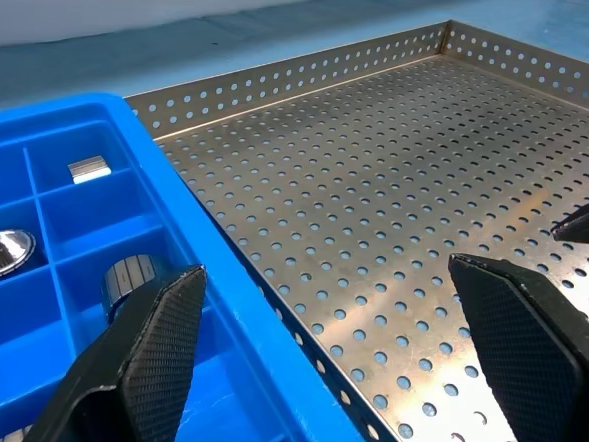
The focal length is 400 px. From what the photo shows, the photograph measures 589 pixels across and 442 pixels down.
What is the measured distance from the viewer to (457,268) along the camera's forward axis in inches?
4.01

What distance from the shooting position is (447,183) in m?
0.305

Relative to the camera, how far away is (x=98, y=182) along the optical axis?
211mm

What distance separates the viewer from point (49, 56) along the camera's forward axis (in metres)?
0.449

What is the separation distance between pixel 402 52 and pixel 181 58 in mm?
263

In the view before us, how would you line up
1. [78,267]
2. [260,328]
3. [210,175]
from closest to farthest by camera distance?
[260,328] → [78,267] → [210,175]

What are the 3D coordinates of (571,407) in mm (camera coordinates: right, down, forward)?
(43, 29, 62)

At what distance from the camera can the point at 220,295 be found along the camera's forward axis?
0.138 meters

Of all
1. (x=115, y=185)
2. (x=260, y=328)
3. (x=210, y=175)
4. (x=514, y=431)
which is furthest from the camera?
(x=210, y=175)

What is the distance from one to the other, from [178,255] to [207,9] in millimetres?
529

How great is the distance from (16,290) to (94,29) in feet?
1.539

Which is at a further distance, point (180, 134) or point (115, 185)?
point (180, 134)

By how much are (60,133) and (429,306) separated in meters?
0.237

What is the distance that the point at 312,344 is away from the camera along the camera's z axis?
0.566ft

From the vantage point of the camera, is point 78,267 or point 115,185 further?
point 115,185

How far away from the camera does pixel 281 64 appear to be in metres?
0.378

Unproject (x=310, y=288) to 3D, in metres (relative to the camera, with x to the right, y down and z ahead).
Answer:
(0.009, 0.039, 0.228)

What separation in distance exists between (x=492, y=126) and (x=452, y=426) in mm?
295

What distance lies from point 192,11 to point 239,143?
0.350 meters

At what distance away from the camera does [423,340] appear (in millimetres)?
204

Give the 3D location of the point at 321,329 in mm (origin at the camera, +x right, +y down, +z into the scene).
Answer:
(14, 57, 209)

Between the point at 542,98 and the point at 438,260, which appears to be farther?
the point at 542,98

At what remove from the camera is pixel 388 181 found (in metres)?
0.306
